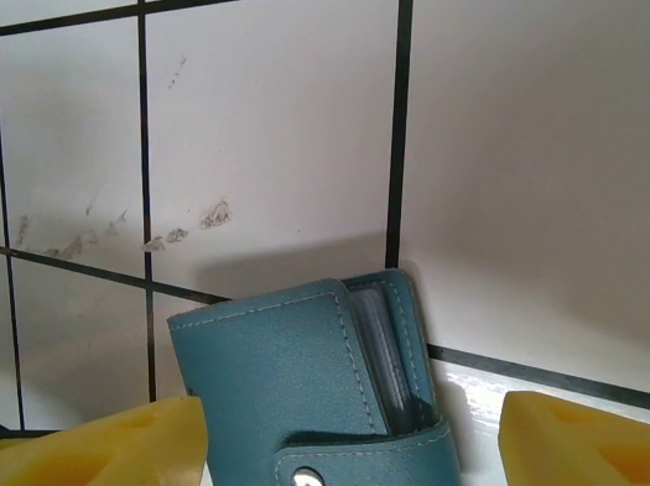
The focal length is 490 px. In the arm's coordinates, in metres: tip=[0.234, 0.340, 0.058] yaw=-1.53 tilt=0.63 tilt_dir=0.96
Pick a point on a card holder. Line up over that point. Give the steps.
Card holder: at (310, 375)
Spot straight below the gripper: (423, 359)
Gap right in the image: about -0.028 m
Gap up in the image: about -0.006 m
Image right, in the arm's axes = (cos(yaw), sin(yaw)) = (cos(-1.53), sin(-1.53)) = (0.041, -0.999)
Image up, in the arm's axes = (-sin(yaw), cos(yaw)) = (0.999, 0.041)
Move = gap right * image right + gap up * image up = -0.028 * (0.041, -0.999) + (-0.006) * (0.999, 0.041) = (-0.007, 0.028) m
Goal = tip + move = (0.234, 0.340) + (-0.007, 0.028) = (0.227, 0.368) m
Length of the move = sqrt((-0.007)^2 + 0.028^2) = 0.029 m
Lined up already (within 0.02 m)? 0.029 >= 0.02, so no
